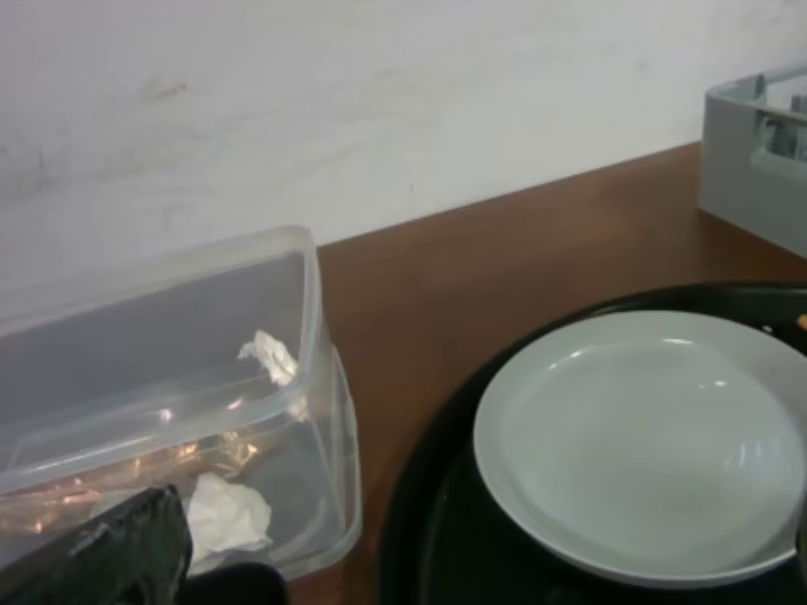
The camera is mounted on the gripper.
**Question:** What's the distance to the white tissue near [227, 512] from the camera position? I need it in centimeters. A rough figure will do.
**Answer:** 29 centimetres.

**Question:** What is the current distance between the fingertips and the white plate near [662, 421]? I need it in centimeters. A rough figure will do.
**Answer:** 27 centimetres.

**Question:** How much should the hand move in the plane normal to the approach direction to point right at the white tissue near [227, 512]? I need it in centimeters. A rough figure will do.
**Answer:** 12 centimetres left, 14 centimetres down.

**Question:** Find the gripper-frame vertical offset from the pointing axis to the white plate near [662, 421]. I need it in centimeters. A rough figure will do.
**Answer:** 14 centimetres down.

